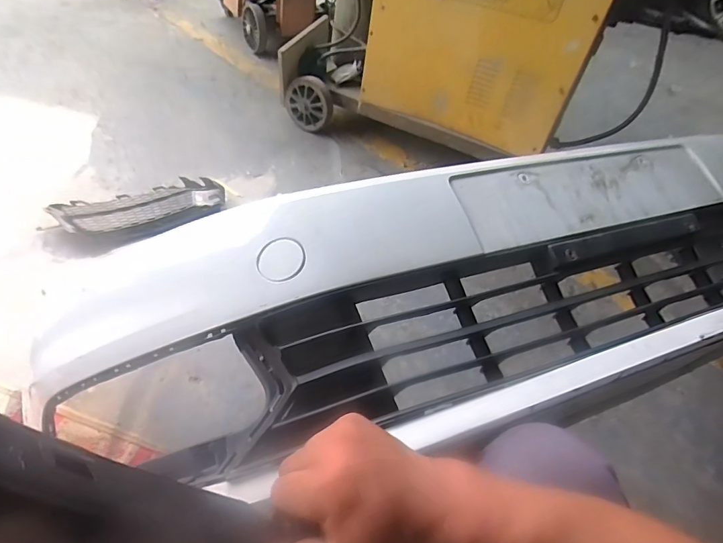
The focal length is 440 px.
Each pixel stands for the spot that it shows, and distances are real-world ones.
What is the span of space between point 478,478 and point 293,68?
1.50 meters

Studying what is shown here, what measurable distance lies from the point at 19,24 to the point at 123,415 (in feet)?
6.63

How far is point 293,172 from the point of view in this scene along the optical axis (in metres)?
1.43

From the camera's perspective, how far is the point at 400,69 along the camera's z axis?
4.569 feet

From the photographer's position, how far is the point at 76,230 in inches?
42.10

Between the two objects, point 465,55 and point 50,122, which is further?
point 50,122

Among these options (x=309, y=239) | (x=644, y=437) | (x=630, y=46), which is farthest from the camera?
(x=630, y=46)

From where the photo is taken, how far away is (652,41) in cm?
106.1

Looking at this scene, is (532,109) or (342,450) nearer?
(342,450)

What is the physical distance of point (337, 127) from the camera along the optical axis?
166.0 cm

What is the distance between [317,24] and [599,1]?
0.87 meters

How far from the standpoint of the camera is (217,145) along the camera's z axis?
57.11 inches

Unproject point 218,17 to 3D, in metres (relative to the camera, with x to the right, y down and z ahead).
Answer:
(-0.736, -1.298, 2.236)

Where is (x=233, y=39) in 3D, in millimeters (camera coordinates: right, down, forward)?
(-608, -1096, 2070)

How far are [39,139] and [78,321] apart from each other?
110.5 centimetres

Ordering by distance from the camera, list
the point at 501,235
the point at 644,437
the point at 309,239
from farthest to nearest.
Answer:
the point at 644,437
the point at 501,235
the point at 309,239

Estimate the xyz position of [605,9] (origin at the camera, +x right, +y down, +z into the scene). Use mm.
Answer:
(523, -565, 989)

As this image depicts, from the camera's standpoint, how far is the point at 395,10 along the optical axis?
1.30 metres

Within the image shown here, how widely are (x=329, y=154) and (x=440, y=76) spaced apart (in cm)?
41.9

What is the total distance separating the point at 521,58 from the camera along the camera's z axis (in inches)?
45.55

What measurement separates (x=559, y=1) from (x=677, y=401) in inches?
37.61

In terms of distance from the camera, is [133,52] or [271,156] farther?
[133,52]

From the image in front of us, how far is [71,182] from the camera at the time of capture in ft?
4.03
